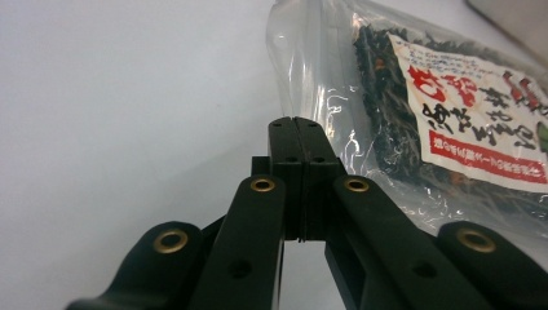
The estimated depth of the surface at (193, 171) from the camera is 135 mm.
Between the surface at (294, 199) and the surface at (62, 218), the one that comes first in depth is the surface at (294, 199).
The camera is separated from the surface at (226, 79) by 169 mm.
